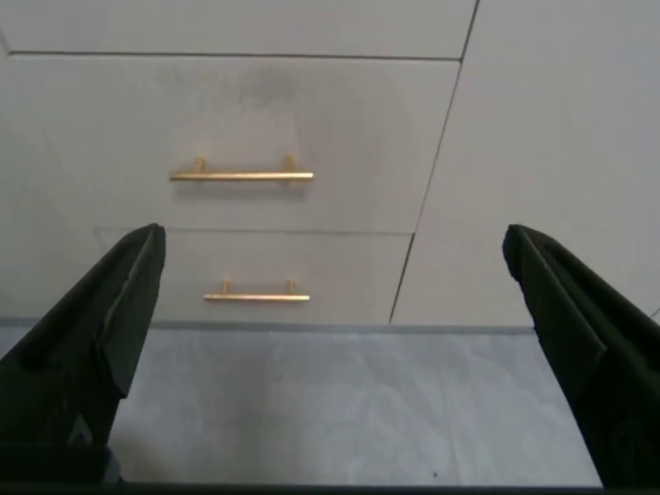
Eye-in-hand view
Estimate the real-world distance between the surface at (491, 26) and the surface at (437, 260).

About 33 cm

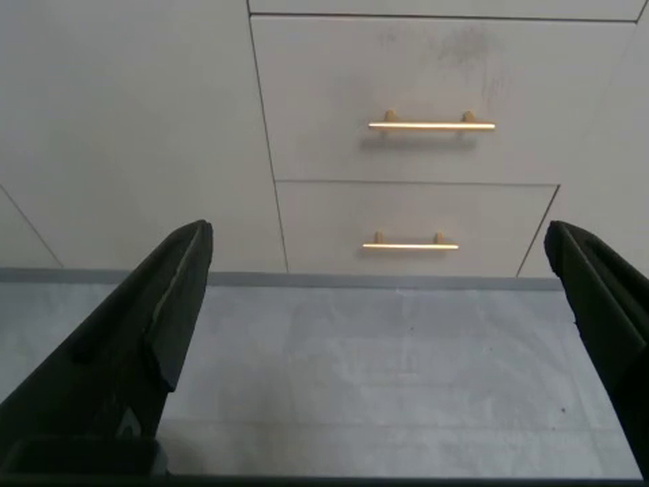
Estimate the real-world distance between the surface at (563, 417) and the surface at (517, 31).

About 58 cm

